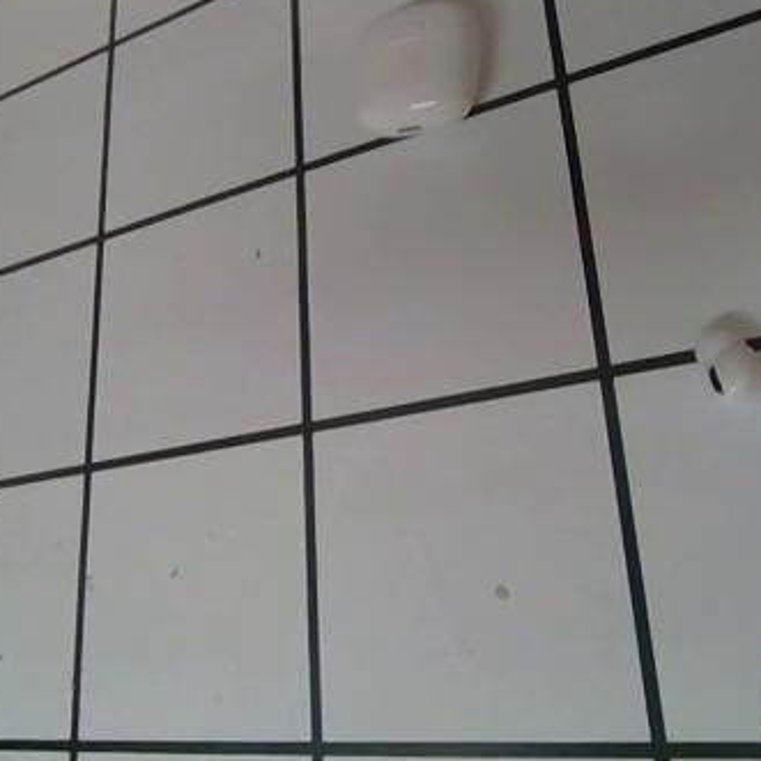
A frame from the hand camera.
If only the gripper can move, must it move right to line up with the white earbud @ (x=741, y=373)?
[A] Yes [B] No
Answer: A
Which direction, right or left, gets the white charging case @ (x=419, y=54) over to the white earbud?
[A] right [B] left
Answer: A
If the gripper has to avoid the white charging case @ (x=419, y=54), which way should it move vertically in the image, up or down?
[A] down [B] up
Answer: A
